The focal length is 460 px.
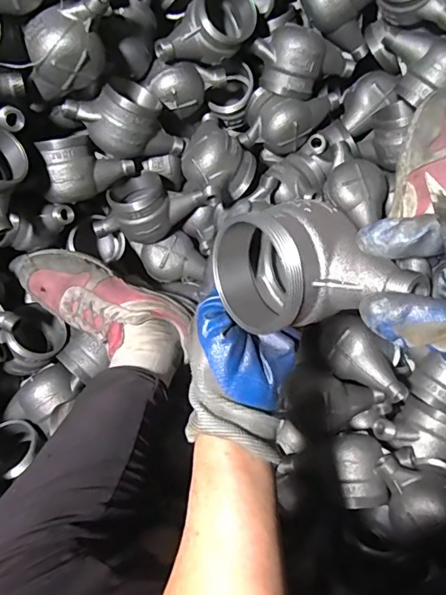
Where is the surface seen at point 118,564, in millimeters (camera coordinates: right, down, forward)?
(-71, 181, 315)

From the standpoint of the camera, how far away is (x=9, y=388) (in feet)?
2.308

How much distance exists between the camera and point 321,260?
28.1 cm

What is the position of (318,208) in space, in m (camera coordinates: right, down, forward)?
(0.061, -0.057, 0.298)

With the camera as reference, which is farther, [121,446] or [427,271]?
[121,446]

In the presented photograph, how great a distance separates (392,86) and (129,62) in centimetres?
36.7

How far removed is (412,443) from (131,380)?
0.350 metres

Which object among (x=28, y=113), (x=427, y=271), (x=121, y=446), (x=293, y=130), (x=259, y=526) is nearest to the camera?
(x=427, y=271)

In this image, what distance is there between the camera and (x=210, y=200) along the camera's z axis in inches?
23.66

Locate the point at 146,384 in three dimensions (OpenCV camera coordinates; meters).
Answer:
(-0.078, 0.089, 0.471)

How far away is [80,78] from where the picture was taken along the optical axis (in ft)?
1.710

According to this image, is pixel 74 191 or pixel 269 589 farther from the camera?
pixel 74 191

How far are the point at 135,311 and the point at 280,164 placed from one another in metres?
0.314

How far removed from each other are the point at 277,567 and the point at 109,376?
0.253 meters

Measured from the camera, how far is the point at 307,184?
2.204 feet

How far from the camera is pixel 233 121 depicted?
70.6 centimetres

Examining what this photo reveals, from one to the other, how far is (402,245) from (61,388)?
502 millimetres

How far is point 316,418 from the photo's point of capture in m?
0.572

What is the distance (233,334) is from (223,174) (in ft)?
1.108

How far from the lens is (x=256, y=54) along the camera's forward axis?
0.628 metres

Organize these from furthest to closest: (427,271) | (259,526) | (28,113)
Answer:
1. (28,113)
2. (259,526)
3. (427,271)

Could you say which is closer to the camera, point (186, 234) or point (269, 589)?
point (269, 589)

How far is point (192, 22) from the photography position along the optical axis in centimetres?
58.0
